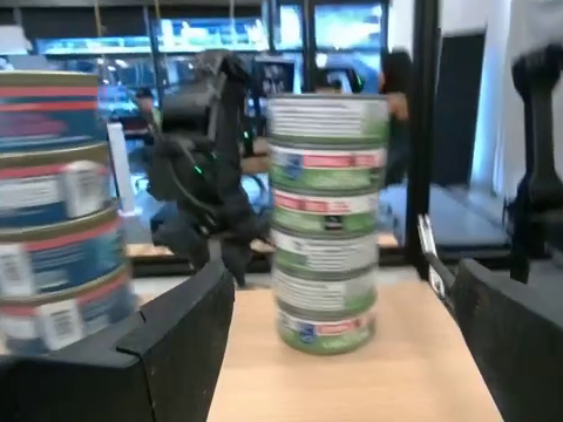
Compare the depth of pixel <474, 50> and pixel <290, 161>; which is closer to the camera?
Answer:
pixel <290, 161>
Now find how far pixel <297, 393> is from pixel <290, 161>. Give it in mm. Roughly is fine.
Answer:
155 mm
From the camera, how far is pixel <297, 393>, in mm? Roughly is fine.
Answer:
251 mm
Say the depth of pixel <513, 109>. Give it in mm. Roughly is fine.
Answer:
2928 mm
